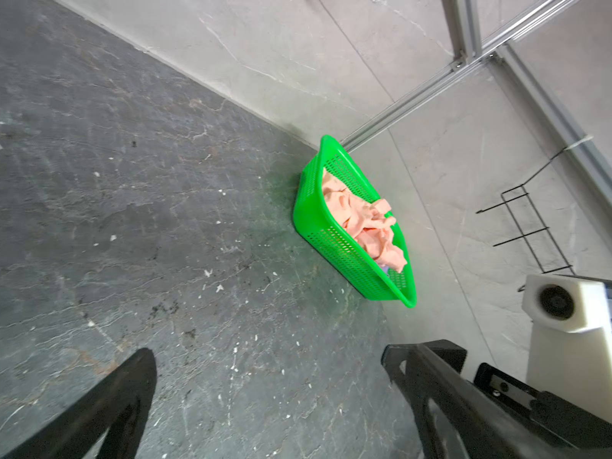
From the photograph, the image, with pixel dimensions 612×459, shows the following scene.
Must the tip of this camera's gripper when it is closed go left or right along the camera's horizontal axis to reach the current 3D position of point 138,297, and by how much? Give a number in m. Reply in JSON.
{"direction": "left", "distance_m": 0.159}

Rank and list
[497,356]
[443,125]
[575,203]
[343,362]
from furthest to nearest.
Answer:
[443,125] → [497,356] → [575,203] → [343,362]

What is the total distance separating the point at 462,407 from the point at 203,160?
396mm

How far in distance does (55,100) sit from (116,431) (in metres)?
0.32

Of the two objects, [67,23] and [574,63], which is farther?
[574,63]

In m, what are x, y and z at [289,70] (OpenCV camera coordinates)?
(-0.037, -0.311, 0.525)

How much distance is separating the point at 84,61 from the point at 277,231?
1.133ft

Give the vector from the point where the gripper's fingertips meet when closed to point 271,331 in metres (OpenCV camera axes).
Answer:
(-0.042, 0.088, 0.274)

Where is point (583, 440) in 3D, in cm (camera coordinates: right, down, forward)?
(15.1, 10.8, 16.2)

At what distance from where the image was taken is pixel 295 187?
1.896 ft

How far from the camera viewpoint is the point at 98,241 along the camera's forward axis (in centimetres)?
23.4

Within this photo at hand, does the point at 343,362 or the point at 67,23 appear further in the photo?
the point at 343,362

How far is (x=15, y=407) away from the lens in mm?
162

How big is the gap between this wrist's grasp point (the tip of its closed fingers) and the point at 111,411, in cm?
5.2

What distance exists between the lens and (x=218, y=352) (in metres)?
0.29

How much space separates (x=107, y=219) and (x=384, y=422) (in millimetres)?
558

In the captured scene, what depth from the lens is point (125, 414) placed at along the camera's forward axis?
0.259 feet

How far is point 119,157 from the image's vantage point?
0.28 meters

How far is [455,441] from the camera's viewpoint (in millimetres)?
81

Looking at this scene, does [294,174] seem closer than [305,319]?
No

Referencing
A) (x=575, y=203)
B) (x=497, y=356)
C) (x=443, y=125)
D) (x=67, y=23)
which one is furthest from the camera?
(x=443, y=125)

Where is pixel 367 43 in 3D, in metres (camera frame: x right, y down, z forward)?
(0.124, -0.360, 0.530)

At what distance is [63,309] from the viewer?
7.79 inches

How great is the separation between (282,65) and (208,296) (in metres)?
0.44

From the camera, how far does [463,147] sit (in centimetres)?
67.6

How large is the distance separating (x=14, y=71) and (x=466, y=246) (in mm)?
824

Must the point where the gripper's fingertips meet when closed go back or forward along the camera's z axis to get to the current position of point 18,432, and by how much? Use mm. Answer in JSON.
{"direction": "forward", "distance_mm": 65}
